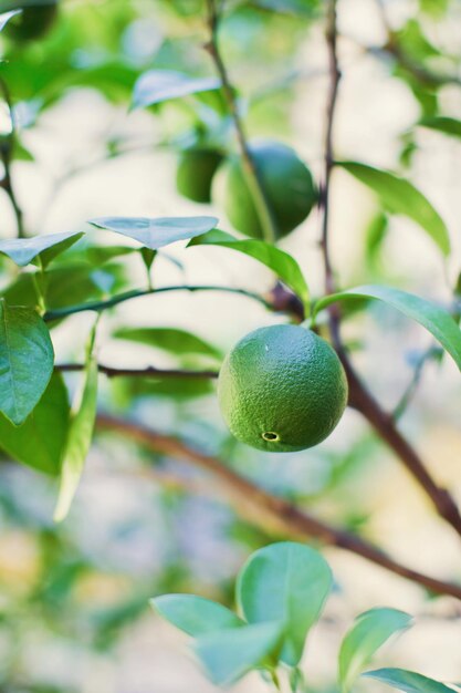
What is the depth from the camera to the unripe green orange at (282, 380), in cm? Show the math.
Edge pixels: (216, 389), (348, 389)
Real span across the view ~ 5.0 cm
Span in pixels = 348 - 216 = 132 px
Focal length ~ 1650 px
Distance from the camera = focal length * real span / span in pixels = 1650 * 5.0 / 132 = 62.5 cm
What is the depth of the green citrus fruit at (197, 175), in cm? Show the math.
Edge pixels: (208, 147), (191, 201)
Real span across the view ~ 2.8 cm
Span in pixels = sqrt((208 - 191)**2 + (201 - 147)**2) = 57 px
Distance from the camera = focal length * real span / span in pixels = 1650 * 2.8 / 57 = 81.1 cm
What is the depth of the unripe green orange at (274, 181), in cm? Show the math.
Edge pixels: (262, 142), (262, 238)
Real span across the view ~ 4.5 cm
Span in pixels = 238 - 142 = 96 px
Distance from the camera = focal length * real span / span in pixels = 1650 * 4.5 / 96 = 77.3 cm
